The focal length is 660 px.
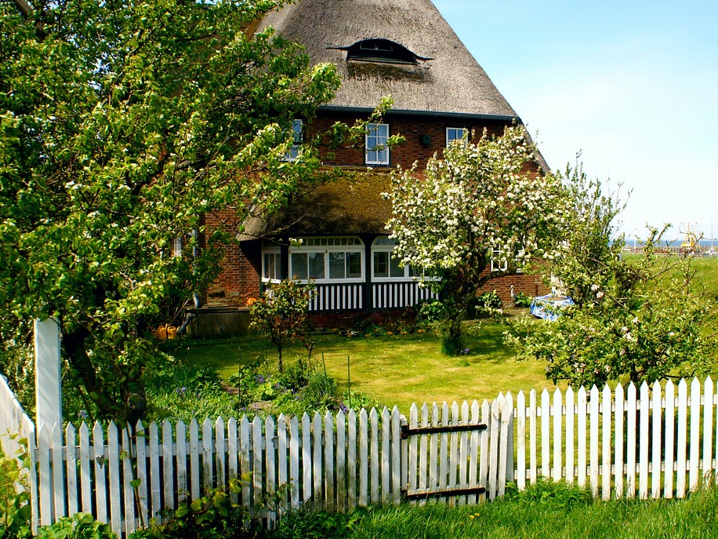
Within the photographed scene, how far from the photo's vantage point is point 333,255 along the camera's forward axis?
776 inches

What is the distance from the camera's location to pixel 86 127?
5752mm

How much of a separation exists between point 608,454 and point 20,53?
30.0 feet

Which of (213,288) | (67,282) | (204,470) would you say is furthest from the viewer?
(213,288)

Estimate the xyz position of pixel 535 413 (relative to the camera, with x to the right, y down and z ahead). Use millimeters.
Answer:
(1718, 1392, 6268)

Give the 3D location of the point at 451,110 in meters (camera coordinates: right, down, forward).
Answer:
(3.05, -5.25, 21.40)

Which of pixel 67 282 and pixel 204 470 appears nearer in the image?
pixel 67 282

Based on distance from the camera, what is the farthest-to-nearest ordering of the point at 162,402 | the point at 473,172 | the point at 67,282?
the point at 473,172
the point at 162,402
the point at 67,282

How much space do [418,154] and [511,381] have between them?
37.3 ft

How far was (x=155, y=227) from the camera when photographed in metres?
5.35

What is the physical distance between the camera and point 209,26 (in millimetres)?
11089

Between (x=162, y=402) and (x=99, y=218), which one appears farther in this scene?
(x=162, y=402)

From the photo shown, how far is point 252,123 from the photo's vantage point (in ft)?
42.6

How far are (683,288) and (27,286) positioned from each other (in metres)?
6.92

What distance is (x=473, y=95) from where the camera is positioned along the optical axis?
71.9 ft

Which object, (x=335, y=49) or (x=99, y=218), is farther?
(x=335, y=49)

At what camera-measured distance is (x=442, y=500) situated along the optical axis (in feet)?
20.1

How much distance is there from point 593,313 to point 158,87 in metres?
5.34

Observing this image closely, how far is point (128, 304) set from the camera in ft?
16.3

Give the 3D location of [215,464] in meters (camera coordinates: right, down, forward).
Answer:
(-1.22, 1.67, 5.77)

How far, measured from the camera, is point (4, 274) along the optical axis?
4.74 m

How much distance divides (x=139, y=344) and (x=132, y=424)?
116cm

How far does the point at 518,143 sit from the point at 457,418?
712 inches
